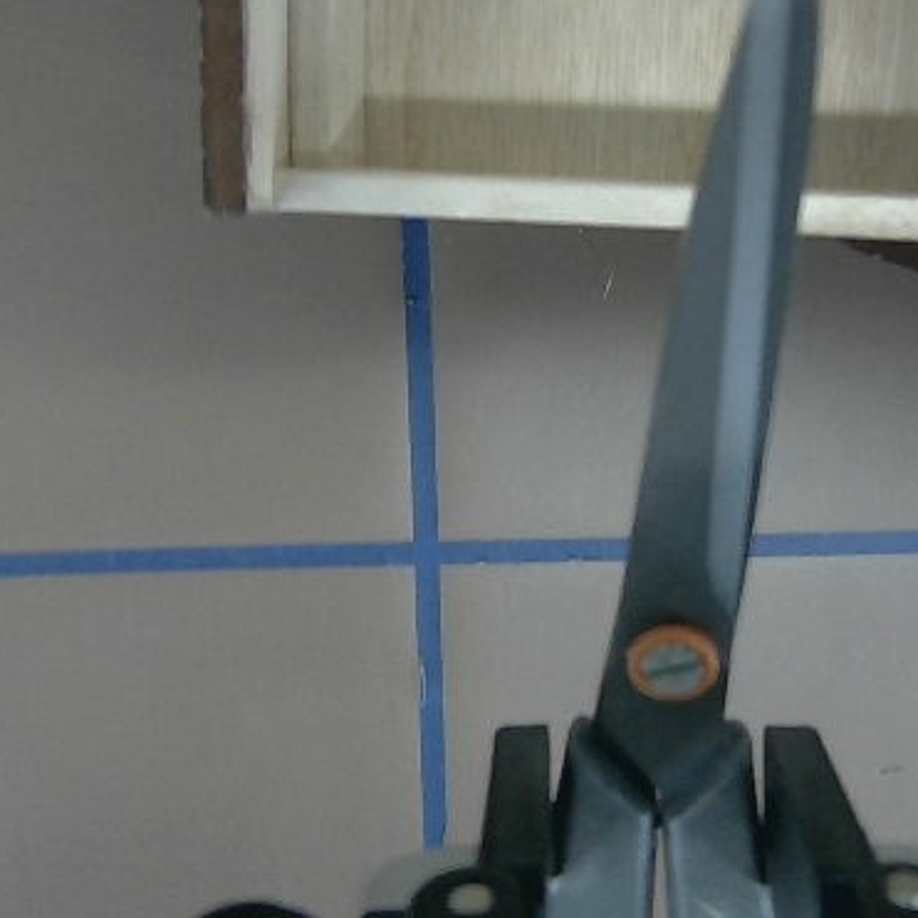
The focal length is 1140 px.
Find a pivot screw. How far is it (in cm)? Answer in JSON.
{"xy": [671, 661], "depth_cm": 13.4}
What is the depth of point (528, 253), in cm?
43.4
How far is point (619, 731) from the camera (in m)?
0.14
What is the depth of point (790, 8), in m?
0.11
